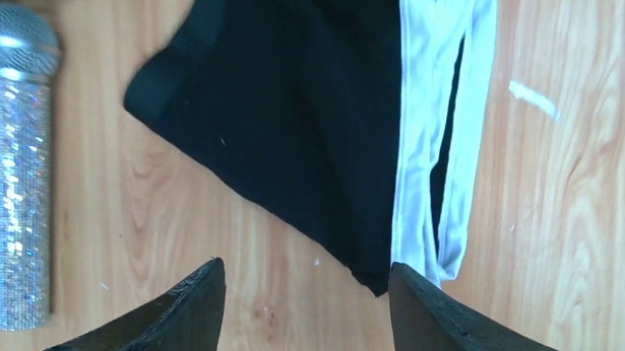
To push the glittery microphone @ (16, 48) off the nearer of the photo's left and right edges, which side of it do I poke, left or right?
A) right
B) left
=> A
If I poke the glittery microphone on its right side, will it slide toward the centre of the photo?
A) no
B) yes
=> A
